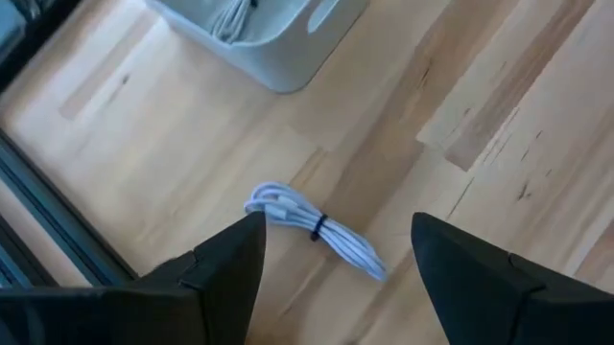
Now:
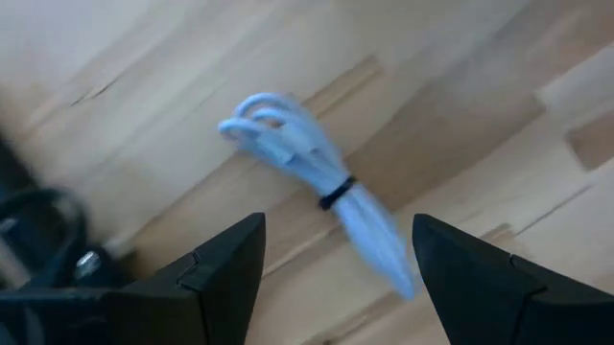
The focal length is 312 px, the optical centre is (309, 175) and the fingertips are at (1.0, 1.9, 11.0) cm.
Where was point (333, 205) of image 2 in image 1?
[318, 235]
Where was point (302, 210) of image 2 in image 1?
[305, 249]
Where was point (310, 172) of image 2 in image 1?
[299, 220]
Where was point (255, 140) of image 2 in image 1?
[264, 209]
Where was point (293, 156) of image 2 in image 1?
[286, 212]
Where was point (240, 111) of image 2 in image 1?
[253, 196]
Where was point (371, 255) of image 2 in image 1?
[356, 263]
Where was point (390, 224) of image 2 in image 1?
[361, 241]
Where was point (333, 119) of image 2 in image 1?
[308, 188]
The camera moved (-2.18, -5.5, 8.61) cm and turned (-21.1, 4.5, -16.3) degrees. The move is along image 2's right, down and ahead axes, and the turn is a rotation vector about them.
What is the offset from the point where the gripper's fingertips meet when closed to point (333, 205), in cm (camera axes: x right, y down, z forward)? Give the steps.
In image 1: (318, 235)
Lens distortion: small
Corrected for the turn = (318, 235) rotated by (21.1, -4.5, 16.3) degrees = (293, 117)
Disparity in y = 117 - 205 = -88 px
Pixels from centre = 117 - 175 = -58 px
Depth = (focal length * move down - pixels from centre * move ahead) / disparity = (312 * (-5.5) - (-58) * 8.61) / (-88) = (-1716 - (-499.38)) / (-88) = -1216.62 / (-88) = 13.8 cm
Right of the camera = (x - centre x) * depth / focal length = (333 - 309) * 13.8 / 312 = 1.1 cm
Down from the camera = (y - centre y) * depth / focal length = (205 - 175) * 13.8 / 312 = 1.3 cm
Offset = (right, down, depth) - fingertips = (1.1, 1.3, 13.8) - (1.0, 1.9, 11.0) = (0.1, -0.6, 2.8) cm
Between the fingers? no
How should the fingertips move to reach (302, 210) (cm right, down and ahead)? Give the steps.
In image 1: (305, 249)
Lens distortion: small
Corrected for the turn = (305, 249) rotated by (21.1, -4.5, 16.3) degrees = (277, 126)
Disparity in y = 126 - 210 = -84 px
Pixels from centre = 126 - 175 = -49 px
Depth = (focal length * move down - pixels from centre * move ahead) / disparity = (312 * (-5.5) - (-49) * 8.61) / (-84) = (-1716 - (-421.89)) / (-84) = -1294.11 / (-84) = 15.4 cm
Right of the camera = (x - centre x) * depth / focal length = (302 - 309) * 15.4 / 312 = -0.3 cm
Down from the camera = (y - centre y) * depth / focal length = (210 - 175) * 15.4 / 312 = 1.7 cm
Offset = (right, down, depth) - fingertips = (-0.3, 1.7, 15.4) - (1.0, 1.9, 11.0) = (-1.3, -0.2, 4.4) cm
Between the fingers? no
